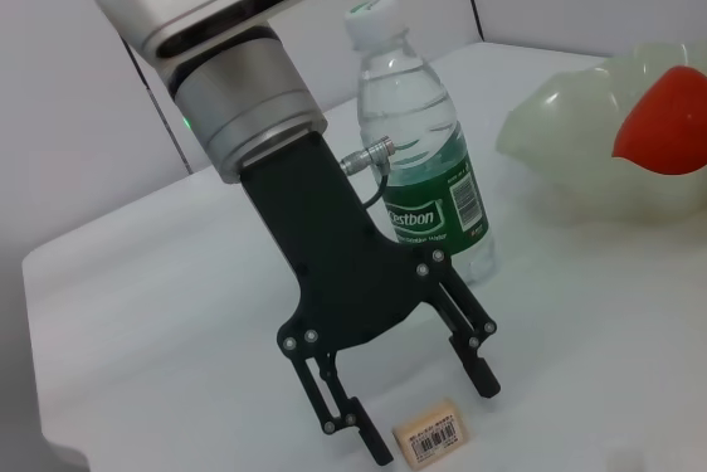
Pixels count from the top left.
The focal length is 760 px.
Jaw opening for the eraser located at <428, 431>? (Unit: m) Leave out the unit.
0.032
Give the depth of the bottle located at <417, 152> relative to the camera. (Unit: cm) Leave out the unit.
44.3
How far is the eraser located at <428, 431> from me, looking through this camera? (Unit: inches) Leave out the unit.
14.2
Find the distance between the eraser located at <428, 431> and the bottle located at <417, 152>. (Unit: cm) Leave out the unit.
16.9
